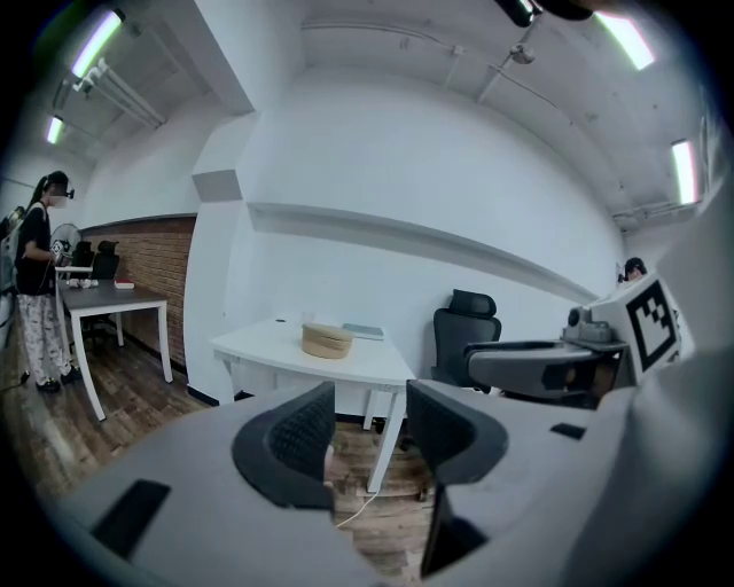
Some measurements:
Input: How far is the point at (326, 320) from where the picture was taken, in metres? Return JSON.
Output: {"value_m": 1.122}
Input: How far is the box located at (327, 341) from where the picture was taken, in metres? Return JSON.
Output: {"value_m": 0.624}
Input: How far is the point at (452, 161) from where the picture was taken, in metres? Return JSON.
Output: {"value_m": 0.961}
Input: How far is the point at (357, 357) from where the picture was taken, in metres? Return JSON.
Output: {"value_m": 0.695}
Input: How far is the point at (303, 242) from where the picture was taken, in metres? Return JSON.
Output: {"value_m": 1.088}
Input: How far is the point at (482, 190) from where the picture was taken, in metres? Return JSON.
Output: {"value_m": 0.981}
